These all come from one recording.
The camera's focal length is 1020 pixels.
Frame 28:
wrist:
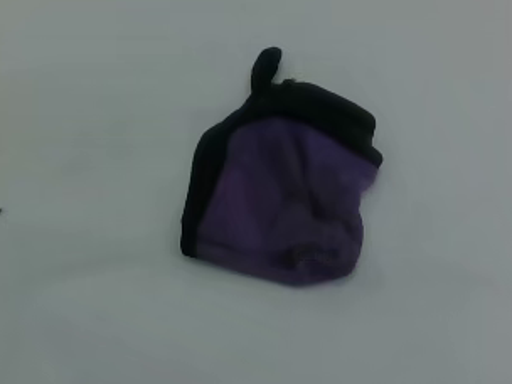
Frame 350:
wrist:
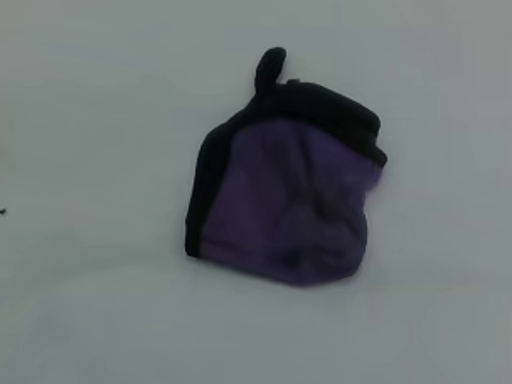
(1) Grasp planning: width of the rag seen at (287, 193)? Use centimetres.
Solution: 10.1
